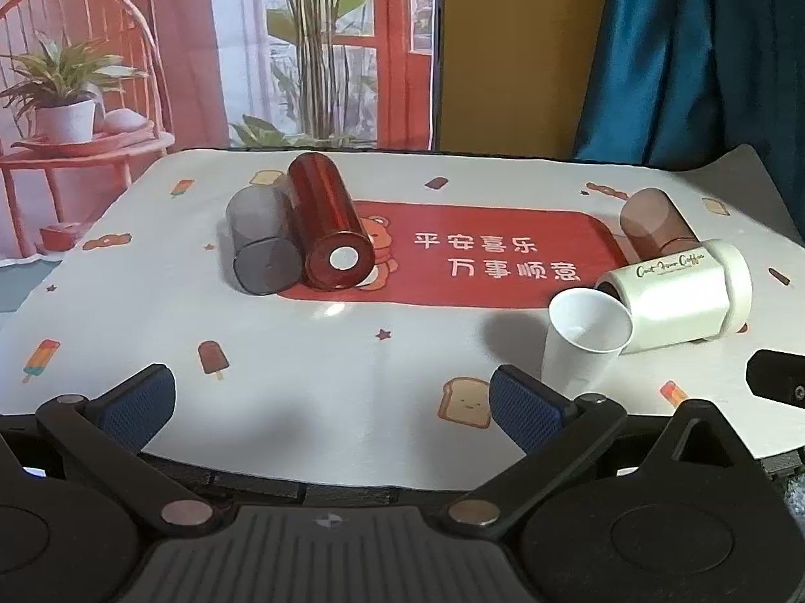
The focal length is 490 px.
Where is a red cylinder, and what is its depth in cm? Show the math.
Pixel: (337, 245)
Endpoints: (297, 225), (357, 215)
Size in the image = √((357 − 297)² + (225 − 215)²) = 61 px
Physical size ≈ 5.6 cm
Depth = focal length × physical size ÷ size in the image = 490 × 5.6 ÷ 61 = 45.0 cm
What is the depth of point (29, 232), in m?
0.97
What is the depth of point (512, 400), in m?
0.12
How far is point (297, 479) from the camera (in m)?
0.29
